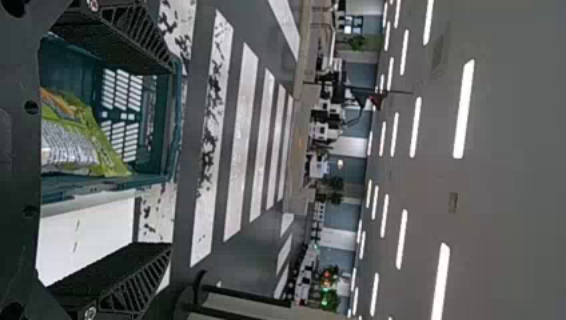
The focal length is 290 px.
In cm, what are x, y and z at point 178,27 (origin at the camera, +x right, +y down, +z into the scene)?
(-70.9, -89.1, 194.6)

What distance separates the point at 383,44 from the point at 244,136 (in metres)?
11.320

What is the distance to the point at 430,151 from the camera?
4957mm

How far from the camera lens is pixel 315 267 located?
500.76 inches

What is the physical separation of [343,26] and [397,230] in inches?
410.59

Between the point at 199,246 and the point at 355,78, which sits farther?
the point at 355,78

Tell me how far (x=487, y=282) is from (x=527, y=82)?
6.131ft

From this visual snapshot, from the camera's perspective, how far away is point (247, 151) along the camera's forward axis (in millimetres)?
3721

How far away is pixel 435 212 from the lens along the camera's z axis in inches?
169.49

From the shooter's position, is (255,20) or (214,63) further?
(255,20)

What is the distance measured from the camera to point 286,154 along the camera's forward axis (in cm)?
637.9

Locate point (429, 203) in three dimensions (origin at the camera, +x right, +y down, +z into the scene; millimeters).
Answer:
(2365, 727, 4669)

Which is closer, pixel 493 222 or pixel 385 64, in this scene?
pixel 493 222

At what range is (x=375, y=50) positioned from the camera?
44.304ft

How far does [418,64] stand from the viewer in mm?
6472

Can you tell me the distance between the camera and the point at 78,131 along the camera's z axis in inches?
14.27

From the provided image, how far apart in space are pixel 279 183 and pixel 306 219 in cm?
693.6
